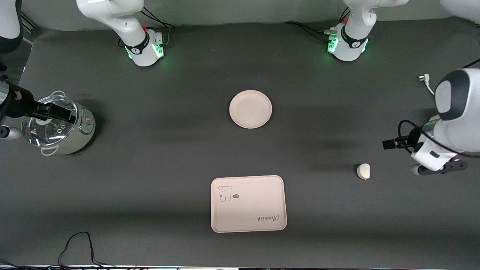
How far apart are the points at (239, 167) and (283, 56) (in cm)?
62.0
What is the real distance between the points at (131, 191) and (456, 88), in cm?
110.8
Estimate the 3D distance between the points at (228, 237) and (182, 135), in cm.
48.5
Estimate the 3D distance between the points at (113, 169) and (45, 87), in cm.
61.8
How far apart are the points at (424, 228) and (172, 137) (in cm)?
109.3
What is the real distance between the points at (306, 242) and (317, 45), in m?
0.944
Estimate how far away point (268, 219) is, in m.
0.983
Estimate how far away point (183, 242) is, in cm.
96.9
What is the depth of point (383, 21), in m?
1.300
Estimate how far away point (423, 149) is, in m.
0.585
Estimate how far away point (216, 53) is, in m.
1.264
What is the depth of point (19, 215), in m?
1.039
